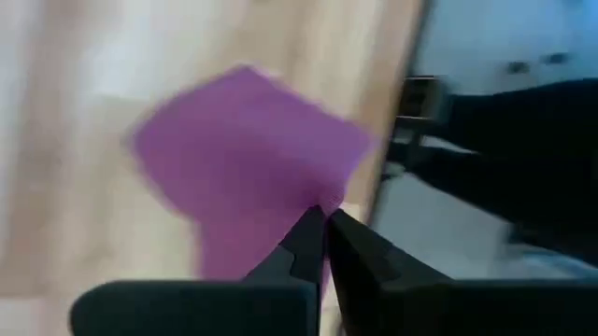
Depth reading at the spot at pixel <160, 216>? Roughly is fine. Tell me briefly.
Measured from the camera, the spot at pixel <160, 216> is 28cm away.
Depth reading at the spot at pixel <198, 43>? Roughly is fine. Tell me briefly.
Measured from the camera, the spot at pixel <198, 43> is 25cm away.
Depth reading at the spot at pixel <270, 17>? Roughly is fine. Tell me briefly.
Measured from the camera, the spot at pixel <270, 17> is 27cm away.
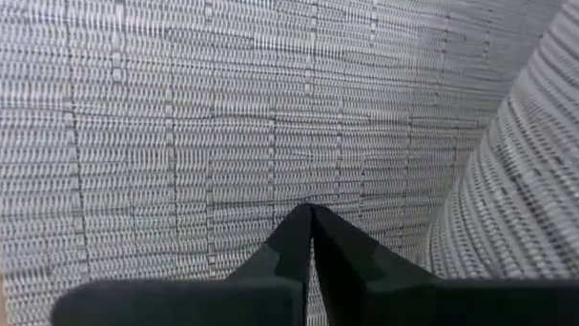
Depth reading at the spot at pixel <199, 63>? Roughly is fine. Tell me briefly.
Measured from the camera, the spot at pixel <199, 63> is 10cm away.
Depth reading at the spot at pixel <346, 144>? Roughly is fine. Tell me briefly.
Measured from the camera, the spot at pixel <346, 144> is 12cm away.
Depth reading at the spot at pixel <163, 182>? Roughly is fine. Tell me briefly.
Measured from the camera, the spot at pixel <163, 182> is 10cm away.
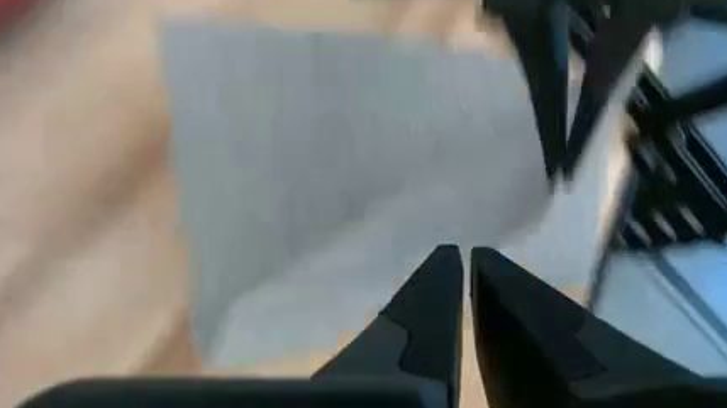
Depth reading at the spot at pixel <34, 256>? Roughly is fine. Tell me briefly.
Measured from the camera, the spot at pixel <34, 256> is 35cm away.
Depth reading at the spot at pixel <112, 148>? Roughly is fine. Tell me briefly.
Measured from the camera, the spot at pixel <112, 148> is 38cm away.
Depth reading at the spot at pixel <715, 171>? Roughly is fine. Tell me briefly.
Measured from the camera, the spot at pixel <715, 171> is 70cm away.
